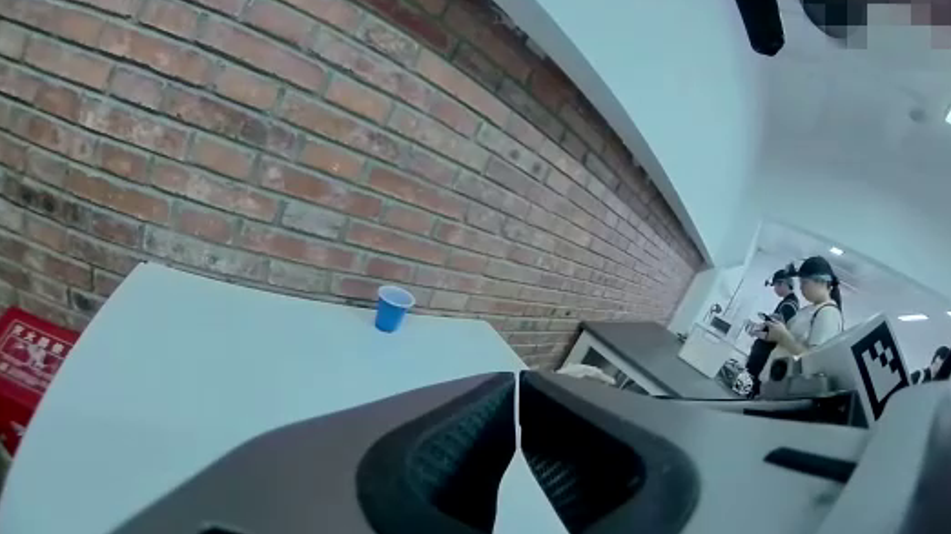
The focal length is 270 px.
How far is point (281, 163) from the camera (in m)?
0.388
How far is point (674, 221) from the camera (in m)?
1.569
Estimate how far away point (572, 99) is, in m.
0.728
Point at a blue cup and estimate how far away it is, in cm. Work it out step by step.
Pixel: (394, 301)
Endpoints: (393, 331), (397, 287)
Apparent span = √((397 - 393)² + (331 - 287)²) = 44 px
True span ≈ 9.2 cm
Distance = focal length × true span / apparent span = 270 × 9.2 / 44 = 56.5 cm
